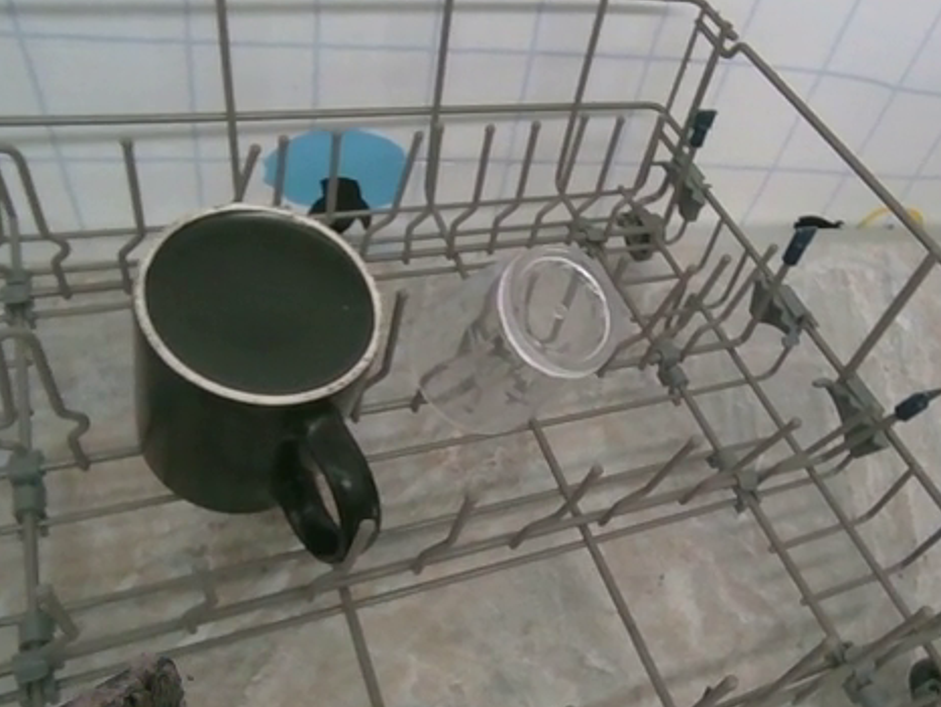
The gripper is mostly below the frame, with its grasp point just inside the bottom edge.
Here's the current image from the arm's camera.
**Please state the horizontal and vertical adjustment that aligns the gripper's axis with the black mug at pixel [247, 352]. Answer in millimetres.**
left by 102 millimeters; down by 23 millimeters

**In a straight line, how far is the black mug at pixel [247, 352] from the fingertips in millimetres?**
197 millimeters

